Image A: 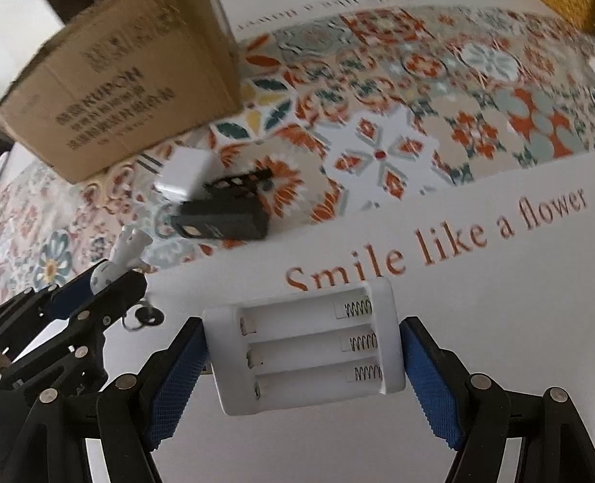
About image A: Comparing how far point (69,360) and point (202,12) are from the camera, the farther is point (202,12).
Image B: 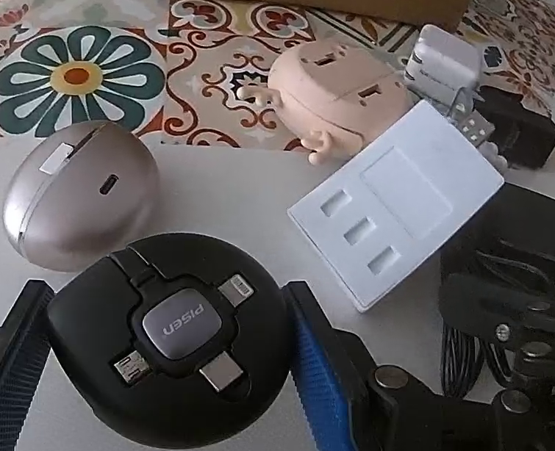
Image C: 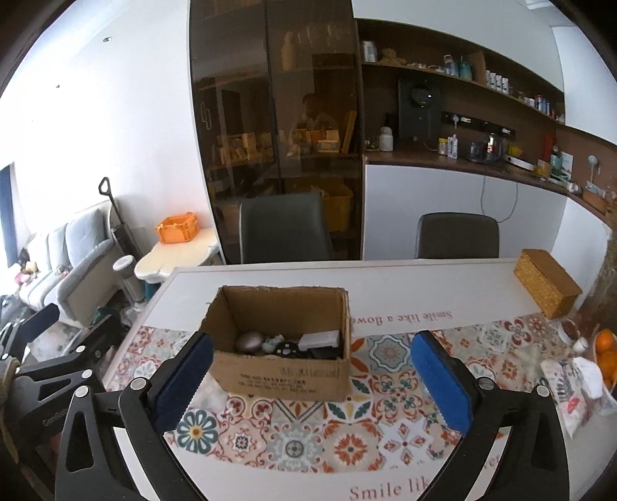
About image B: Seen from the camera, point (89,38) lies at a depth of 22.2 cm.
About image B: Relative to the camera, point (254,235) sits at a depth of 17.7 cm.
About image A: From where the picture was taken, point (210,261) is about 21.6 cm away.
